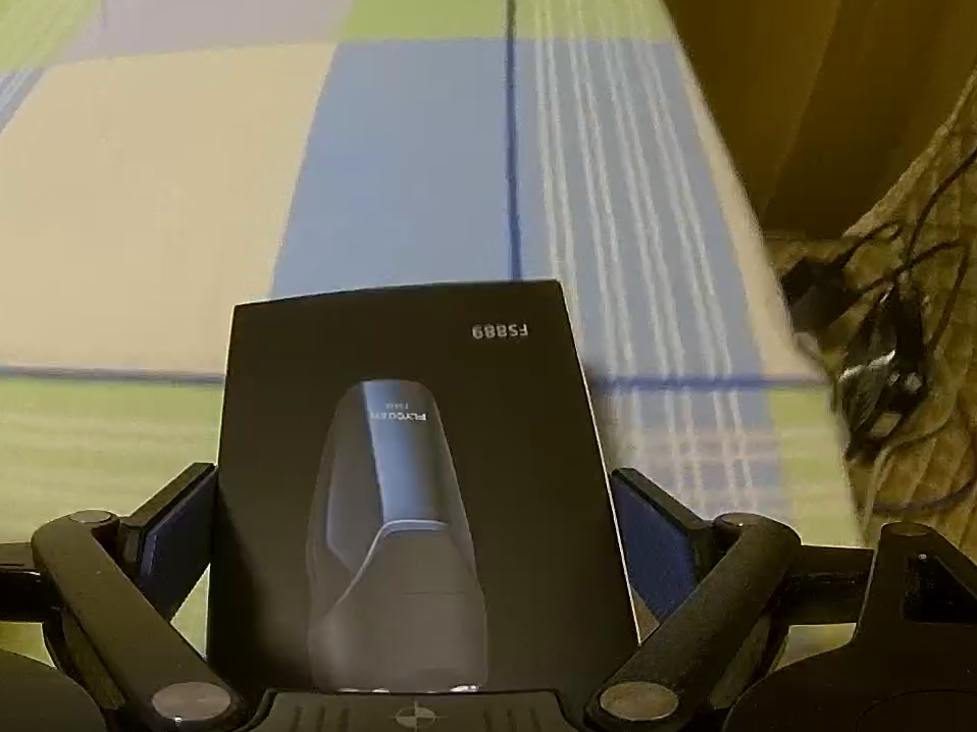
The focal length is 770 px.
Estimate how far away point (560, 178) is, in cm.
25.8
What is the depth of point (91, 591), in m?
0.075
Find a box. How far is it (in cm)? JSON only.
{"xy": [413, 529], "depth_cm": 12.2}
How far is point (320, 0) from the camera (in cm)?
34.3
